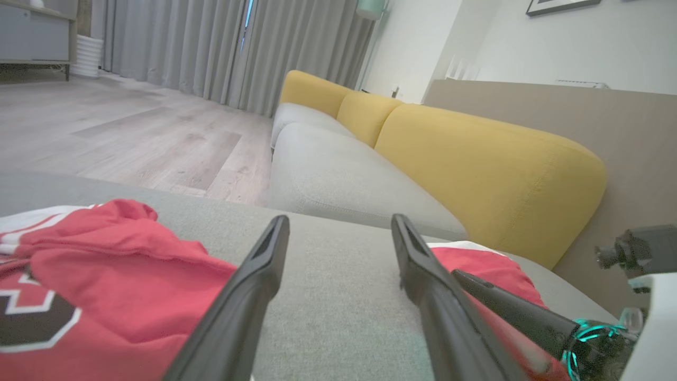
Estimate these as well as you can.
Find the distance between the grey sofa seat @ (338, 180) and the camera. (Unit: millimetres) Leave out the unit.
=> 706
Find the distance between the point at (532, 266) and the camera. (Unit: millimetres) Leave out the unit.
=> 607
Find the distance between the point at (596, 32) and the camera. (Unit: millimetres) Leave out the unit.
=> 1088
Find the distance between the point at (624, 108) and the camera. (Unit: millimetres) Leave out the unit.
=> 750
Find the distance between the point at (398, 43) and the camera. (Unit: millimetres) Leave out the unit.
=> 2445
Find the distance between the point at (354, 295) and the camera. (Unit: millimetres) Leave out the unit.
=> 273
